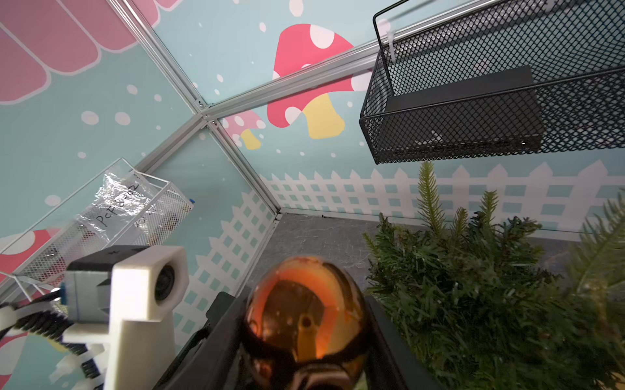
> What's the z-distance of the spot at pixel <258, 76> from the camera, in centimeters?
51.7 centimeters
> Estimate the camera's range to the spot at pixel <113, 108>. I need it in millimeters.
497 millimeters
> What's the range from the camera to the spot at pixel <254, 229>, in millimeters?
838 millimeters
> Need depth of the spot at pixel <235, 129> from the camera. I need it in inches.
27.0 inches
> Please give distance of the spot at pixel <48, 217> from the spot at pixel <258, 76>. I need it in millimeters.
493 millimeters
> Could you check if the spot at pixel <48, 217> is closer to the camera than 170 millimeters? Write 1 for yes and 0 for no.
0
